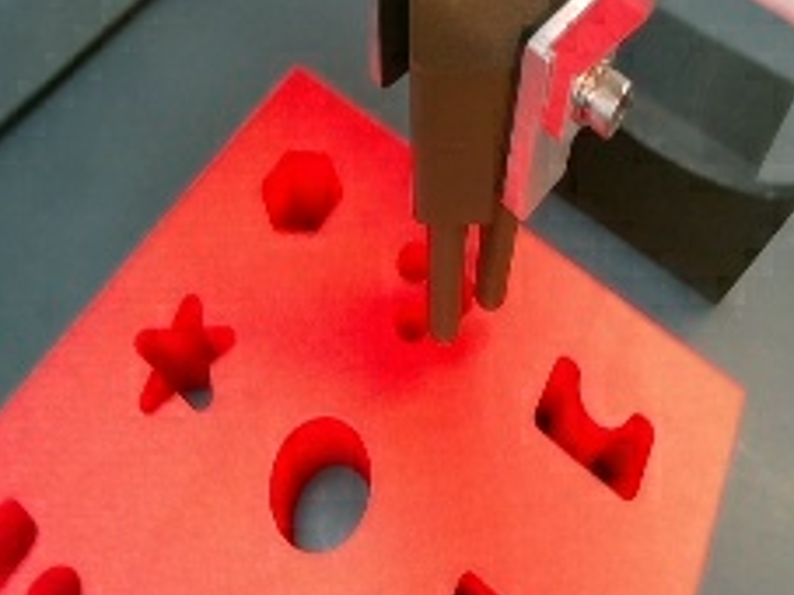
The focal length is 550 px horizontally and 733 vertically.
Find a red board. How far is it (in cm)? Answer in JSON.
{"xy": [575, 523], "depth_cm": 18.9}
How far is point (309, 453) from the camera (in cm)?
21.7
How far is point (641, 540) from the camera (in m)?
0.188
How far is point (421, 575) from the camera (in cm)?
18.0
